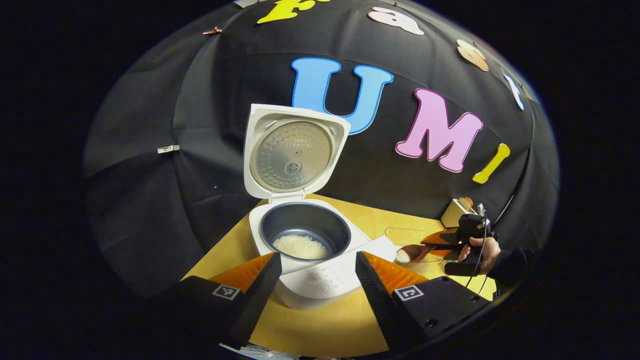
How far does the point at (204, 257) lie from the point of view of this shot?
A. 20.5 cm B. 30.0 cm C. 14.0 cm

B

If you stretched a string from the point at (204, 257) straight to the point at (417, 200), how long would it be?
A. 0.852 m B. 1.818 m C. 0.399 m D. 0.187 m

A

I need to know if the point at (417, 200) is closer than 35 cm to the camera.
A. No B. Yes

A

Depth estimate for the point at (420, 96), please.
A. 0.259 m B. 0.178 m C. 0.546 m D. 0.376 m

D

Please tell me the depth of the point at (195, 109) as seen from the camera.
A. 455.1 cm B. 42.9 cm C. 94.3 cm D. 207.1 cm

B

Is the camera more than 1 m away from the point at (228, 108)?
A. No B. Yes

A

